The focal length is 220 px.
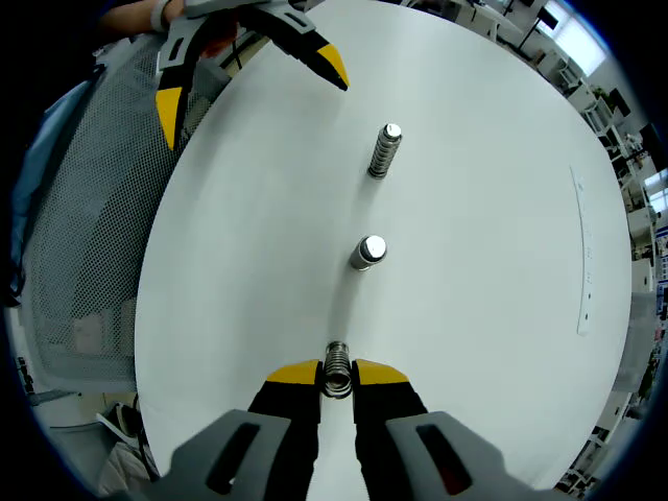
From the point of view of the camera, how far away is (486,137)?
196 millimetres

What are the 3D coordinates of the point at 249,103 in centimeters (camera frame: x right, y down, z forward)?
(-10.2, -17.8, 19.3)

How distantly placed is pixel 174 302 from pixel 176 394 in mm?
102

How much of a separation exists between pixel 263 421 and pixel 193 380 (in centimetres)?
16.8

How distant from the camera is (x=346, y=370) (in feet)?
0.351

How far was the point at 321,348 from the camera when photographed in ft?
0.534

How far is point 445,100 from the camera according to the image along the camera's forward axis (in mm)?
201

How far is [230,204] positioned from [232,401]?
181 mm

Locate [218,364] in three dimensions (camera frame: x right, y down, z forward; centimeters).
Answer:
(-10.6, 9.4, 15.7)

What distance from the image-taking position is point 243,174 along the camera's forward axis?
0.181 m

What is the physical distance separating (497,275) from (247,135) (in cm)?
28.5

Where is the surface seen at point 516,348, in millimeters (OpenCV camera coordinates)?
(190, 96, 163)

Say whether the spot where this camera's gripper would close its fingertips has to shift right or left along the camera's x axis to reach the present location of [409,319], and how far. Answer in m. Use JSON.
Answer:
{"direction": "right", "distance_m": 0.054}

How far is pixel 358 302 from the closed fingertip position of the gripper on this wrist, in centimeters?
5.2

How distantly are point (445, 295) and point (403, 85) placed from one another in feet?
0.819

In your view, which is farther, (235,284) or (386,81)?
(386,81)

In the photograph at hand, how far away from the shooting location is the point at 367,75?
0.667ft

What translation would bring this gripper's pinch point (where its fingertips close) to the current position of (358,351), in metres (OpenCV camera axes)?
(0.012, 0.012, 0.037)

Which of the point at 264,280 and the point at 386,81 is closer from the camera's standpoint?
the point at 264,280

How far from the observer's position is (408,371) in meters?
0.161

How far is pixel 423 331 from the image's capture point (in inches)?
6.52

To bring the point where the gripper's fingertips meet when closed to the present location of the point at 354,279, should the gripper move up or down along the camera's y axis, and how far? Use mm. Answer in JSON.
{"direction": "up", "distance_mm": 45}

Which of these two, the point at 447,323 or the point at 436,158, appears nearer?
the point at 447,323

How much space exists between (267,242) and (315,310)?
0.219 feet

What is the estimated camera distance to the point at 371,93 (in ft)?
0.650
